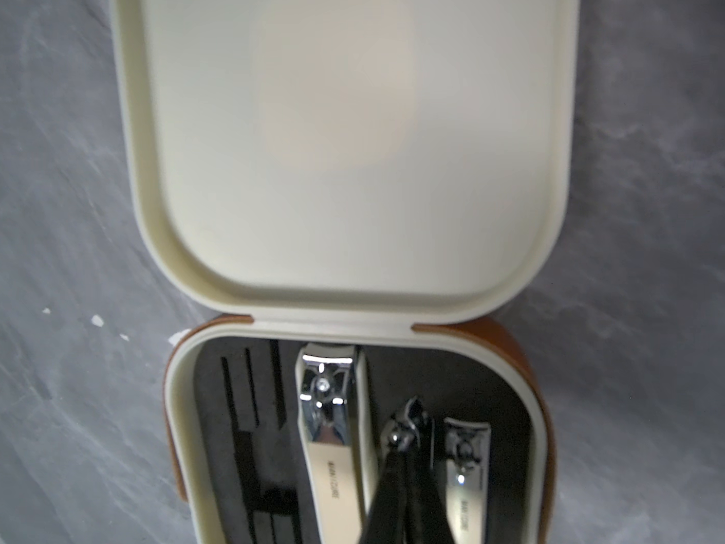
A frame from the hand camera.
Please say if the big clipper at [327, 452] is on the left or right of the tool.
left
For alignment with the small clipper at [463, 484], is a left correction of the hand required? Write 1 for yes and 0 for no.
0
What's the depth of the big clipper at [327, 452] in this frame?
8.7 cm
